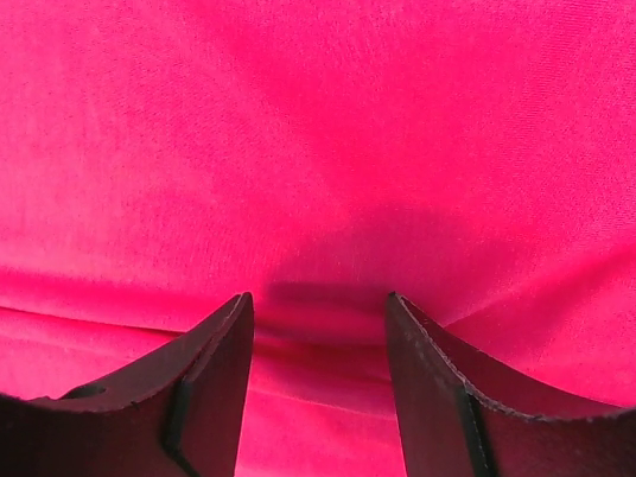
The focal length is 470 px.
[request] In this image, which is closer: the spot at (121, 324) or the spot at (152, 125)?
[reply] The spot at (152, 125).
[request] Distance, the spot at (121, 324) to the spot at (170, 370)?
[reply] ~4 in
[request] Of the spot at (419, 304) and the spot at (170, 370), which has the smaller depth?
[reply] The spot at (170, 370) is in front.
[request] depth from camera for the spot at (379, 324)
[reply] Approximately 6 in.
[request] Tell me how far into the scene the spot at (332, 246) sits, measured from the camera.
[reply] Its depth is about 6 in.
